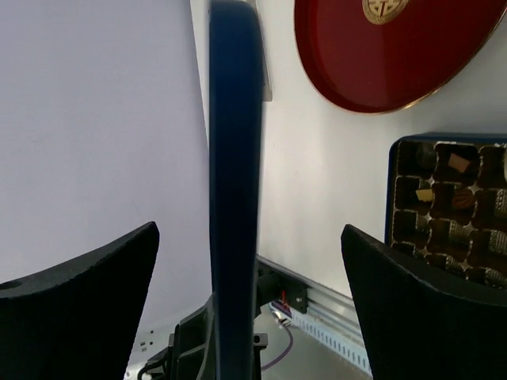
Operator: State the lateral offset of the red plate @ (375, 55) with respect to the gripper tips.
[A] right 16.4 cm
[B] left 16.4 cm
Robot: [A]
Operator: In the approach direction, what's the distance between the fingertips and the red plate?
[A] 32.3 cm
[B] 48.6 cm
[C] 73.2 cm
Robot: [A]
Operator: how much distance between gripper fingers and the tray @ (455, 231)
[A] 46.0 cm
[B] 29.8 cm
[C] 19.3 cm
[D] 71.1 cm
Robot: [B]
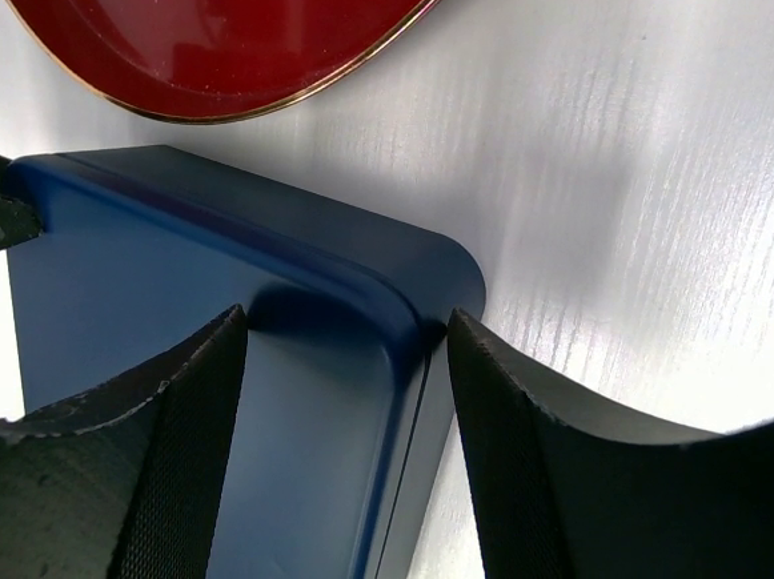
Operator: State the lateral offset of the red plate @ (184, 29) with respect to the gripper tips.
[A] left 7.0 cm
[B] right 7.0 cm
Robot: [A]
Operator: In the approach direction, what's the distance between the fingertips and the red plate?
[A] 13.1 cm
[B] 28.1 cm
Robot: [A]
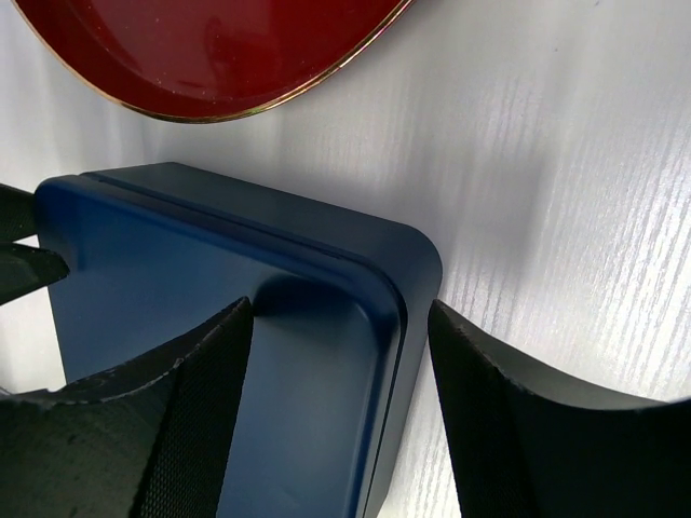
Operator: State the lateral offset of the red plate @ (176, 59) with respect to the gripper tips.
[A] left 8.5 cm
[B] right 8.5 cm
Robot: [A]
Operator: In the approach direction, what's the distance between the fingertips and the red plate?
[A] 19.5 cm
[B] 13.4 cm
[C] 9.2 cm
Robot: [B]
